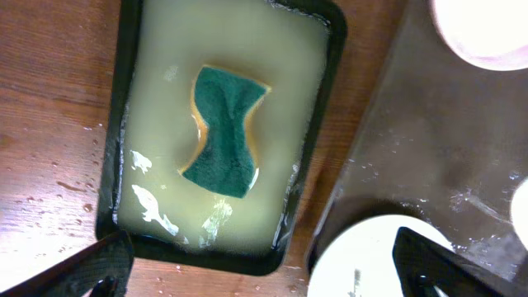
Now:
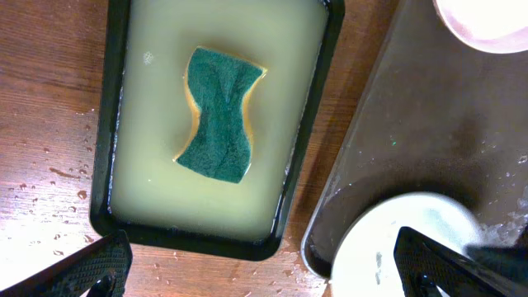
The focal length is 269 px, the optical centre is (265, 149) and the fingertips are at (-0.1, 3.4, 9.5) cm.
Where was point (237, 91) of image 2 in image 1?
[241, 109]
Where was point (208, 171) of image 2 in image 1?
[212, 185]
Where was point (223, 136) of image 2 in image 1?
[228, 151]
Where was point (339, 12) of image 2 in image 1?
[341, 31]
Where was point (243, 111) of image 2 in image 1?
[246, 128]
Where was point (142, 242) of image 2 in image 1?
[145, 256]
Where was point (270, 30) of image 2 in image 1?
[274, 49]
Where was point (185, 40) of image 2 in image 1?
[192, 59]
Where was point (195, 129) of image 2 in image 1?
[202, 144]
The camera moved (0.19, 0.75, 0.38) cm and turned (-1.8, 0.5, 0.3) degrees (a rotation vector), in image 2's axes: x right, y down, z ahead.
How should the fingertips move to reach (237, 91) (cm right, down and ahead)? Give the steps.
In image 1: (241, 109)
Lens distortion: small
Corrected for the turn = (241, 109) rotated by (1.8, -0.5, -0.3) degrees = (238, 100)
Parallax in y = 100 - 91 = 9 px, too small to triangulate
Estimated depth ≈ 27.0 cm
Right of the camera = (x - centre x) · depth / focal length = (237 - 265) · 27.0 / 269 = -2.8 cm
Down from the camera = (y - centre y) · depth / focal length = (91 - 149) · 27.0 / 269 = -5.8 cm
Offset = (right, down, depth) - fingertips = (-2.8, -5.8, 27.0) - (-0.1, 3.4, 9.5) = (-2.7, -9.2, 17.5) cm
Between the fingers? no
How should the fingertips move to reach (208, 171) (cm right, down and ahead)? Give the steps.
In image 1: (212, 185)
Lens distortion: small
Corrected for the turn = (212, 185) rotated by (1.8, -0.5, -0.3) degrees = (210, 177)
Parallax in y = 177 - 171 = 6 px, too small to triangulate
Estimated depth ≈ 27.8 cm
Right of the camera = (x - centre x) · depth / focal length = (208 - 265) · 27.8 / 269 = -5.9 cm
Down from the camera = (y - centre y) · depth / focal length = (171 - 149) · 27.8 / 269 = 2.3 cm
Offset = (right, down, depth) - fingertips = (-5.9, 2.3, 27.8) - (-0.1, 3.4, 9.5) = (-5.8, -1.1, 18.3) cm
Between the fingers? no
